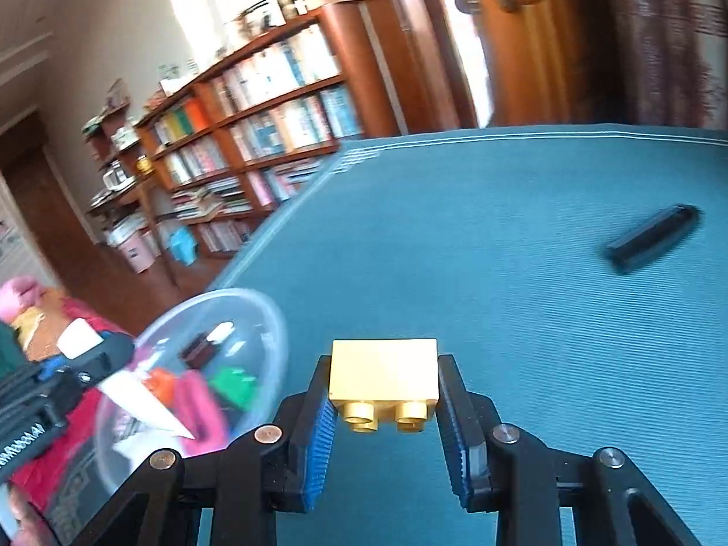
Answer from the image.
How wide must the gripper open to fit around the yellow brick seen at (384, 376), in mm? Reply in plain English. For the yellow brick seen at (384, 376), the width is 31 millimeters.
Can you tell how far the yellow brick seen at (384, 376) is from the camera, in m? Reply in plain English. The yellow brick seen at (384, 376) is at a depth of 0.099 meters.
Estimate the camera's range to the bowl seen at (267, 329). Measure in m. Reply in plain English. Seen from the camera, the bowl seen at (267, 329) lies at a depth of 0.266 meters.
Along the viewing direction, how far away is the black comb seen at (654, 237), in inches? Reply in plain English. The black comb seen at (654, 237) sits 8.5 inches from the camera.
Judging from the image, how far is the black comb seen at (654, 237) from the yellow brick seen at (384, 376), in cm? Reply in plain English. The black comb seen at (654, 237) and the yellow brick seen at (384, 376) sit about 24.6 centimeters from each other.
